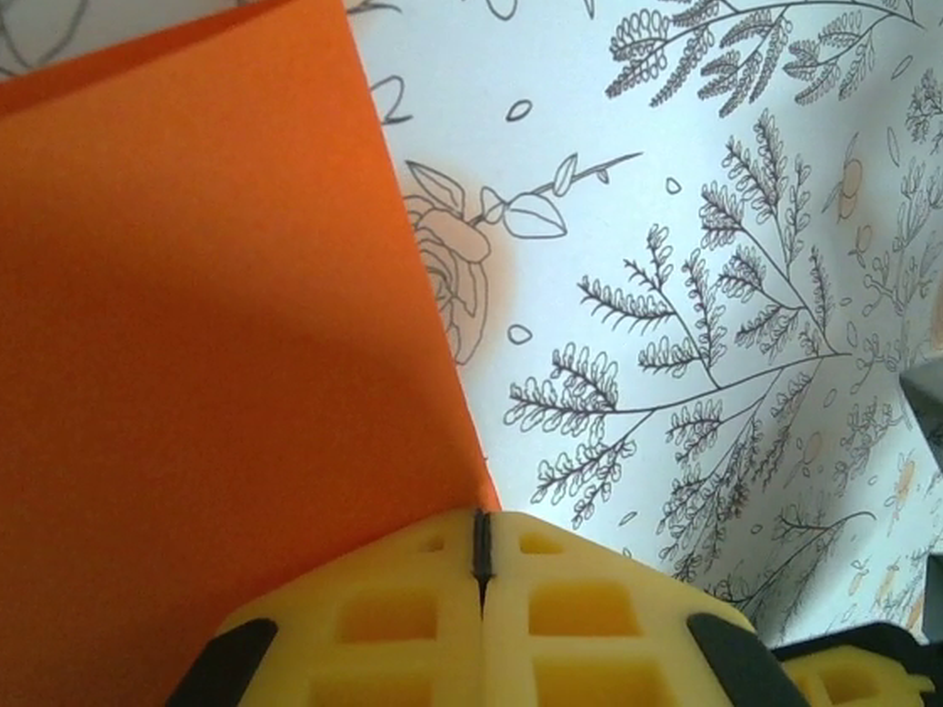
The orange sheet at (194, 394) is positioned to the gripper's left.
